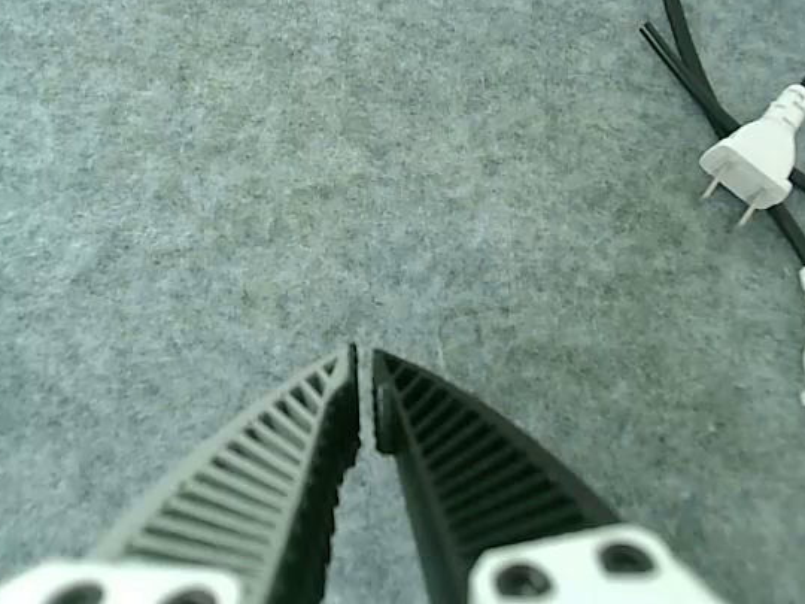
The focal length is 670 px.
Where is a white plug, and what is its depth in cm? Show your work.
Location: (753, 160)
Edges: (742, 126), (791, 188)
Size in the image = sqrt((791 - 742)**2 + (188 - 126)**2) = 79 px
Physical size ~ 2.2 cm
Depth = focal length * physical size / size in the image = 670 * 2.2 / 79 = 18.7 cm
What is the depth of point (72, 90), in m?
0.214
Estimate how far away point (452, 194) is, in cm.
20.5
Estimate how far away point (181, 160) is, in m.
0.206
